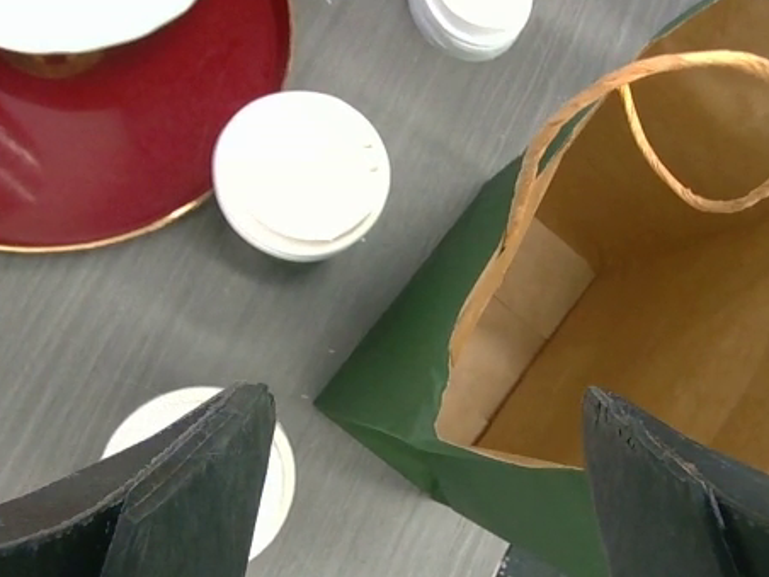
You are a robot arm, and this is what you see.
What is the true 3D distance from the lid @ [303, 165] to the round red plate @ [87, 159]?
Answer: 0.172 metres.
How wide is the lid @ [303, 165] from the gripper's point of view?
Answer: 0.087 metres.
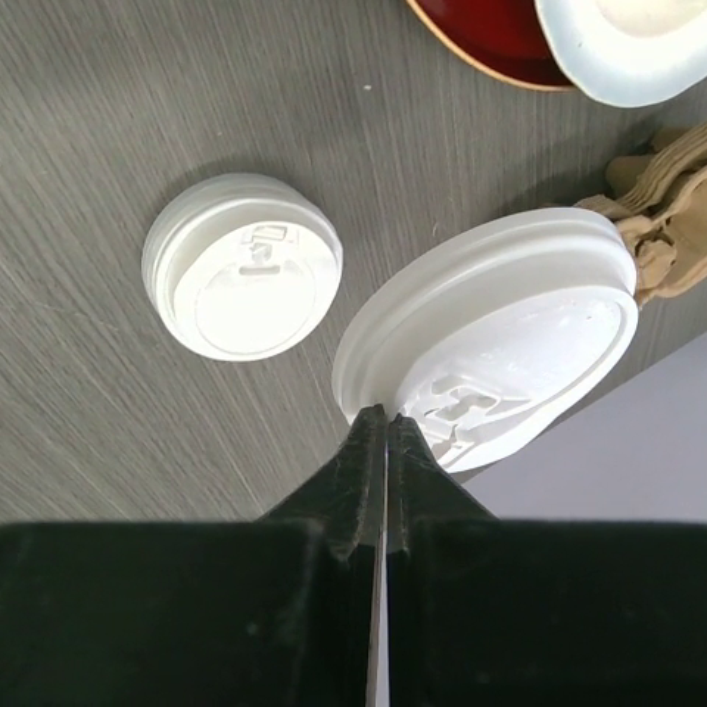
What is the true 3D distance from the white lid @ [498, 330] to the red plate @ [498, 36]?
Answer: 0.207 metres.
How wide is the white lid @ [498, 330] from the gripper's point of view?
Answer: 0.068 metres.
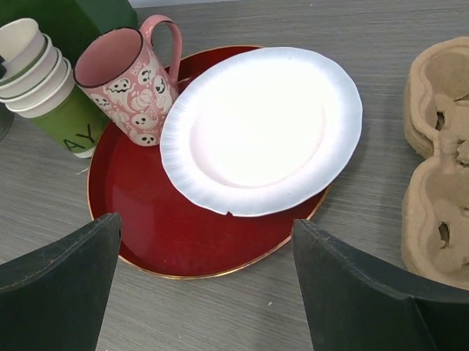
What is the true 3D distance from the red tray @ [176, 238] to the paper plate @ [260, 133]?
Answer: 0.145 metres.
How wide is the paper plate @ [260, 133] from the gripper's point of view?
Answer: 0.204 metres.
